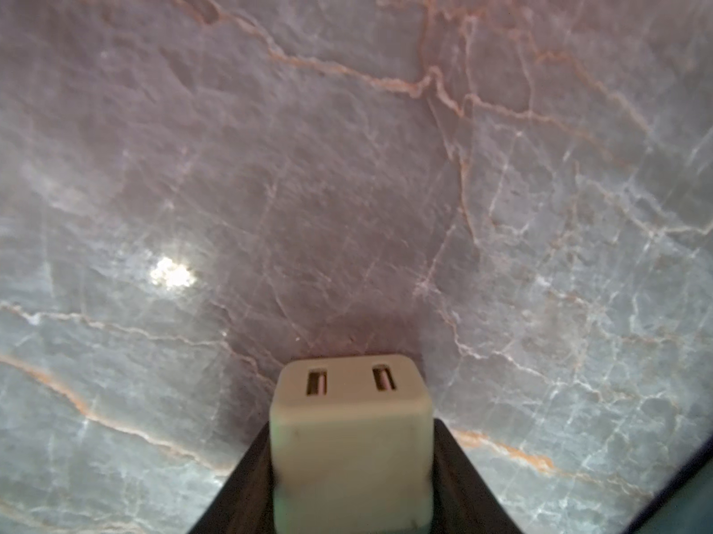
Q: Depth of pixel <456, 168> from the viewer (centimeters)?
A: 8.6 centimeters
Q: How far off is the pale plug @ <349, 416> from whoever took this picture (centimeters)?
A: 7.2 centimeters
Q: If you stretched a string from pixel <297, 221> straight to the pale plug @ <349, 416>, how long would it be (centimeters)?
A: 4.9 centimeters
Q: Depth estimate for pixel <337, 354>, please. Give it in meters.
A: 0.094 meters
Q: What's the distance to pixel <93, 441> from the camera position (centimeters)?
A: 9.0 centimeters
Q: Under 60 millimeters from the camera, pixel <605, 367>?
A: nope
